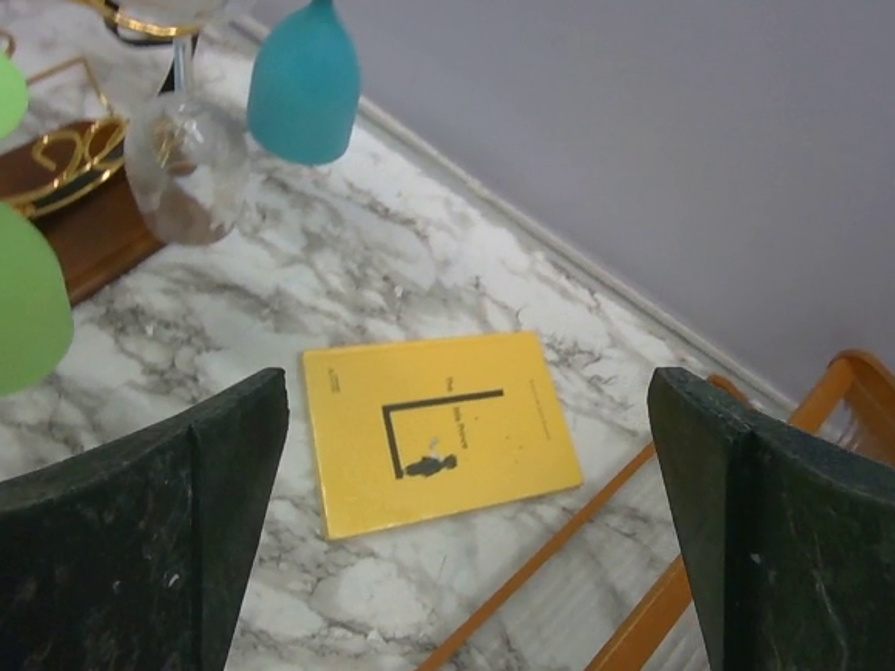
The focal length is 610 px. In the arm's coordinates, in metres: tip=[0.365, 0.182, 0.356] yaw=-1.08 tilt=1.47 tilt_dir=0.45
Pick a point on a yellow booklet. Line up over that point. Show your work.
Yellow booklet: at (437, 428)
Going straight down, the gripper lands at: (306, 589)
Error right in the picture: about 0.083 m
Error up in the picture: about 0.121 m
Picture right, in the arm's axes = (cos(yaw), sin(yaw)) = (cos(-1.08), sin(-1.08)) = (0.471, -0.882)
Picture up, in the arm's axes = (-sin(yaw), cos(yaw)) = (0.882, 0.471)
Move = error right * picture right + error up * picture up = 0.083 * (0.471, -0.882) + 0.121 * (0.882, 0.471) = (0.146, -0.016) m
Target = tip + move = (0.365, 0.182) + (0.146, -0.016) = (0.511, 0.166) m
Distance to move = sqrt(0.146^2 + (-0.016)^2) = 0.147 m
Lined up already (within 0.02 m)? 0.147 >= 0.02, so no
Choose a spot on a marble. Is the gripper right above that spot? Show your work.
Marble: at (368, 247)
Going straight down, the gripper lands at: (306, 589)
Error right in the picture: about 0.011 m
Error up in the picture: about 0.296 m
Picture right, in the arm's axes = (cos(yaw), sin(yaw)) = (cos(-1.08), sin(-1.08)) = (0.471, -0.882)
Picture up, in the arm's axes = (-sin(yaw), cos(yaw)) = (0.882, 0.471)
Move = error right * picture right + error up * picture up = 0.011 * (0.471, -0.882) + 0.296 * (0.882, 0.471) = (0.266, 0.130) m
Target = tip + move = (0.365, 0.182) + (0.266, 0.130) = (0.631, 0.312) m
Distance to move = sqrt(0.266^2 + 0.130^2) = 0.296 m
Lined up (within 0.02 m)? 0.296 >= 0.02, so no
